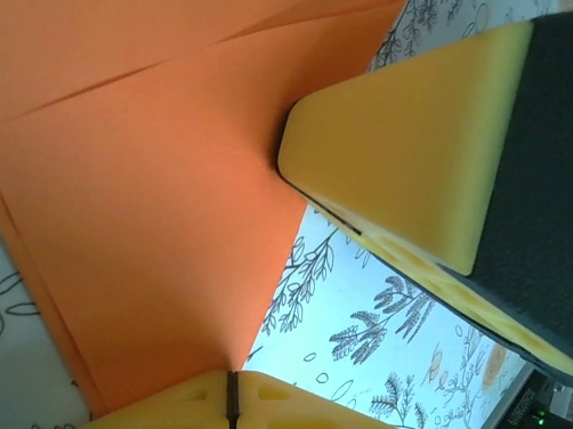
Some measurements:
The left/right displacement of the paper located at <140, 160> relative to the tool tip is 0.014m left.
